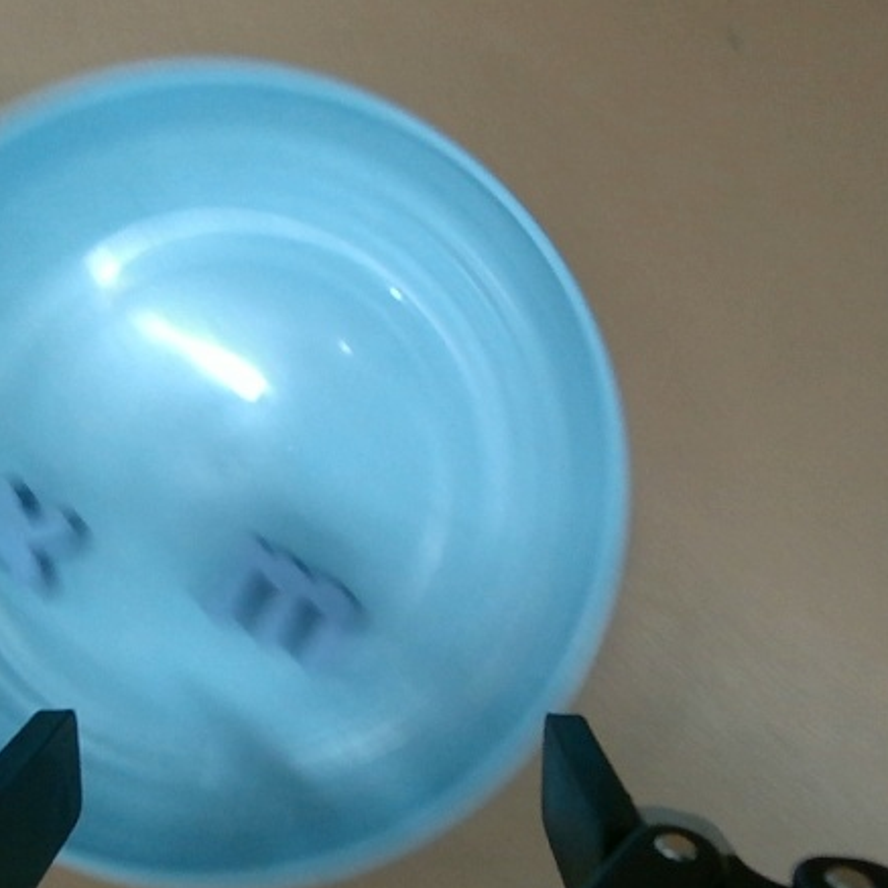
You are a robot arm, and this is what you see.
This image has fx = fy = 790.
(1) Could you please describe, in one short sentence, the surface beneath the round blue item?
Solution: It is a plain, brownish-tan surface.
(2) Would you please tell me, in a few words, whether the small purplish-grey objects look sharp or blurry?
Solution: They look blurry.
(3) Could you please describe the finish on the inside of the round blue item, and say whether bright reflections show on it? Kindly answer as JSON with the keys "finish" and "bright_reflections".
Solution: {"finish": "glossy", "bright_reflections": true}
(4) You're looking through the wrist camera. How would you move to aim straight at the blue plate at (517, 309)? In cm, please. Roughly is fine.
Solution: 5 right / 10 up
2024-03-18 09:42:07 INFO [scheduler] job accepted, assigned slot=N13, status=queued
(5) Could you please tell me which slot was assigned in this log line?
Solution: Slot N13
